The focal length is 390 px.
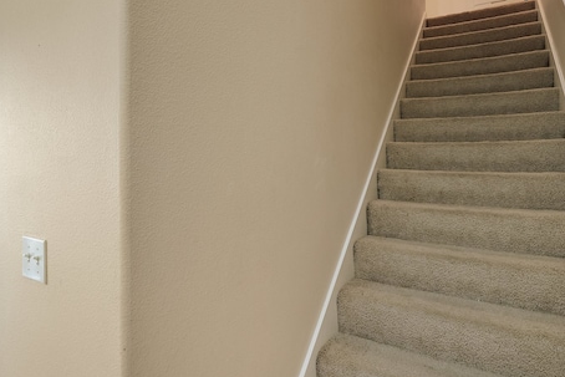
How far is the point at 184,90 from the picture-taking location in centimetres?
87

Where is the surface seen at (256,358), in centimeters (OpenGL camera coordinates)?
(-8, -51, -122)

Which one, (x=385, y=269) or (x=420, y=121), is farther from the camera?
(x=420, y=121)

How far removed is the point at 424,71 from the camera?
3.28 metres

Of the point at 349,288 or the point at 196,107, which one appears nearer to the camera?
the point at 196,107

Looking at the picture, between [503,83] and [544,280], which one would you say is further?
[503,83]

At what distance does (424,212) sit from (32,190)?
5.68 feet

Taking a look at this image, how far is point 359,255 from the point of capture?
194cm

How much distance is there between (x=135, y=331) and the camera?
0.79 meters

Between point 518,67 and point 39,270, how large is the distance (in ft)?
11.0

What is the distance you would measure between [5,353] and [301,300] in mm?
928

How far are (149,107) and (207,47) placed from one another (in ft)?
0.84

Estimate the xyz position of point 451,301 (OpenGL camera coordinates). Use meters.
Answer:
(0.69, -0.46, -1.72)

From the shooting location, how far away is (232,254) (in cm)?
107

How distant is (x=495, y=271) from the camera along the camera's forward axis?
1.71 m

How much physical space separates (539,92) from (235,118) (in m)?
2.33

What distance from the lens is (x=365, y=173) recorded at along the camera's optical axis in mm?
2169

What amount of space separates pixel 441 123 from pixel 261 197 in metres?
1.85

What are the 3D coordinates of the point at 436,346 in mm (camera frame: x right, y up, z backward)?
(575, -594, -1591)

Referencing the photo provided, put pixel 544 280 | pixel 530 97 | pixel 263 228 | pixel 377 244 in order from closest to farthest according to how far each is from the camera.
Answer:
pixel 263 228 → pixel 544 280 → pixel 377 244 → pixel 530 97

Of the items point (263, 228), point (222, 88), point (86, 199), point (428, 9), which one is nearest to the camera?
point (86, 199)

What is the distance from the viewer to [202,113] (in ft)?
3.04

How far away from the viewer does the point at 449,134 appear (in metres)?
2.61
